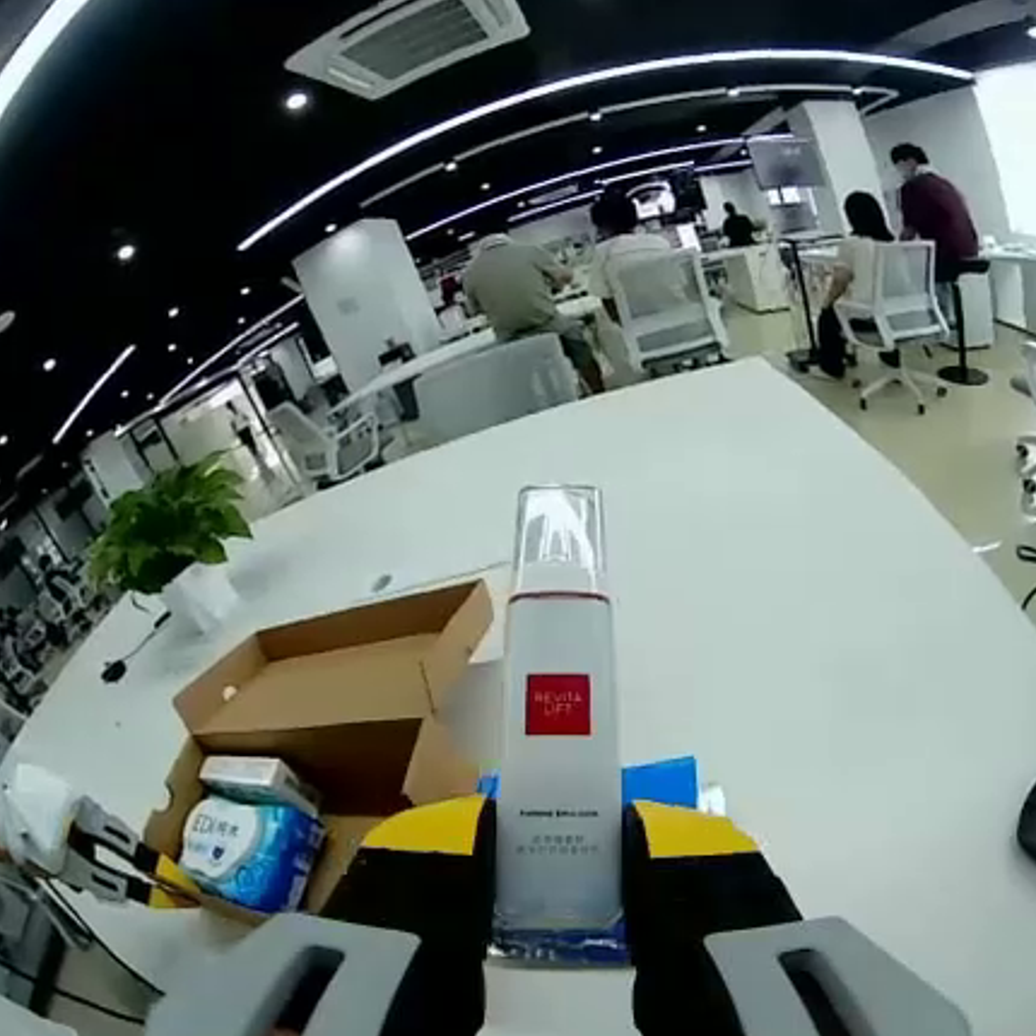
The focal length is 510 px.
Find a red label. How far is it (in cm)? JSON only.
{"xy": [557, 709], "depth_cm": 11.0}
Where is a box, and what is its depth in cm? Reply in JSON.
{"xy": [338, 692], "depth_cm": 39.9}
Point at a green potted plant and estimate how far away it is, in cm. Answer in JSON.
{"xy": [160, 543], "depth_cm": 73.0}
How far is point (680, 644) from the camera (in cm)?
42.2
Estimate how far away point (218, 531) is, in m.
0.816
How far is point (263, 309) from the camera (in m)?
5.020
